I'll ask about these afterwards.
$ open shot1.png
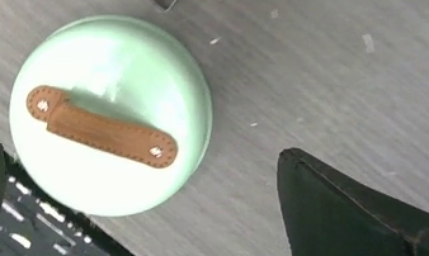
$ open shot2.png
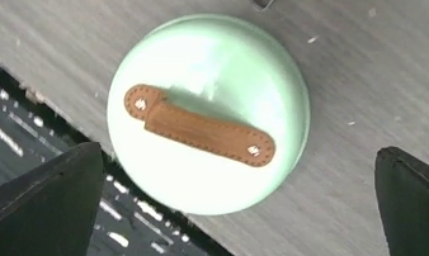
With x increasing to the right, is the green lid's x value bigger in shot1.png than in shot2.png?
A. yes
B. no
B
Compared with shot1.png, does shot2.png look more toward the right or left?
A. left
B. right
A
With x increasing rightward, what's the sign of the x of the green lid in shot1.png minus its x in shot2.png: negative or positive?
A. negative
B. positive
A
